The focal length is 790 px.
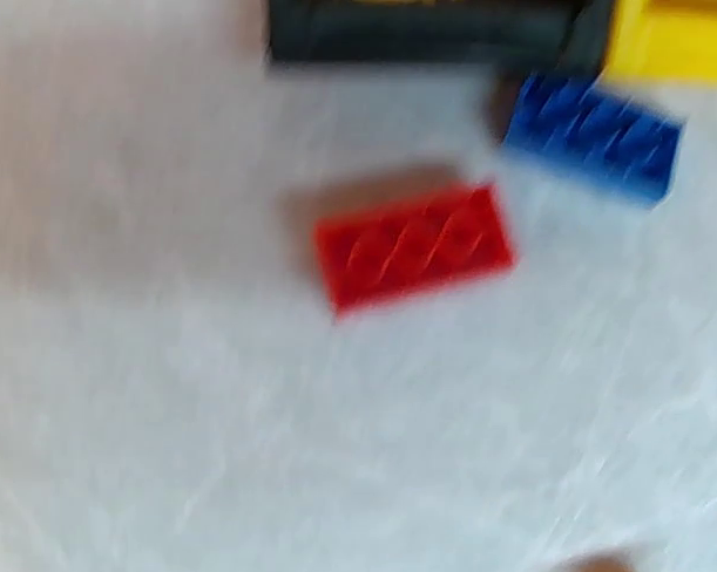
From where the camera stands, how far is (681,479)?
0.28 metres

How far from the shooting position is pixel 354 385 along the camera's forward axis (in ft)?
0.92

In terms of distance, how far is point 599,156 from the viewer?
0.28 meters

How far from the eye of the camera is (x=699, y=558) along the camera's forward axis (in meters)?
0.27

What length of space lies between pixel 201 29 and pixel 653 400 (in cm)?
22.8

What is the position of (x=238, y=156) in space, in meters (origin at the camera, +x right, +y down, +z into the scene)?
(-0.045, -0.048, 0.291)

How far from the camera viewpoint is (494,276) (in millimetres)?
287

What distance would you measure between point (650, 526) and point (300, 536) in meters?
0.13

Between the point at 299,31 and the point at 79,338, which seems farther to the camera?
the point at 79,338

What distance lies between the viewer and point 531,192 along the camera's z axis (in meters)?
0.29

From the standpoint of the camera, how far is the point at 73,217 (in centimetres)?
28.5

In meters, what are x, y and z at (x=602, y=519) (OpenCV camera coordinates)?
(0.090, 0.088, 0.274)

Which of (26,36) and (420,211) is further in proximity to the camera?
(26,36)

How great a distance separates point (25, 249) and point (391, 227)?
14.0 cm

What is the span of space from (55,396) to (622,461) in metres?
0.21

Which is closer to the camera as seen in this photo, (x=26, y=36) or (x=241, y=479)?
(x=241, y=479)

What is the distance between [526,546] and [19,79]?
0.27 metres

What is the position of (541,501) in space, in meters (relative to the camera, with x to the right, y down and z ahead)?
(0.066, 0.079, 0.275)

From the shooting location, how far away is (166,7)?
0.30 m

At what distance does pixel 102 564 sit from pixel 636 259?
0.759 feet

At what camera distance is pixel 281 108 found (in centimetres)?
29.5
